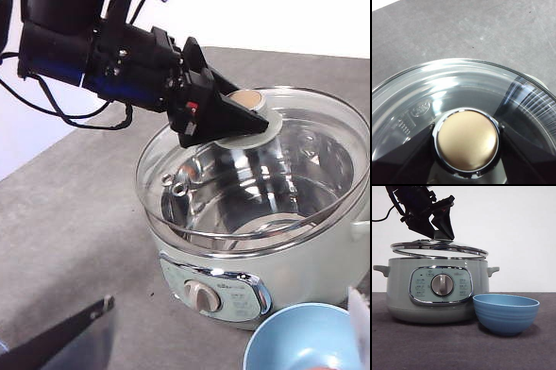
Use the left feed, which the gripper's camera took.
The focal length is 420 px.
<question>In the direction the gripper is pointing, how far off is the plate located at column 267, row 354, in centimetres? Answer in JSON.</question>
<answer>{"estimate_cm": 21.4}</answer>
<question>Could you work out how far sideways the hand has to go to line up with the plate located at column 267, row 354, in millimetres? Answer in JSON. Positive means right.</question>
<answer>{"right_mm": 30}</answer>
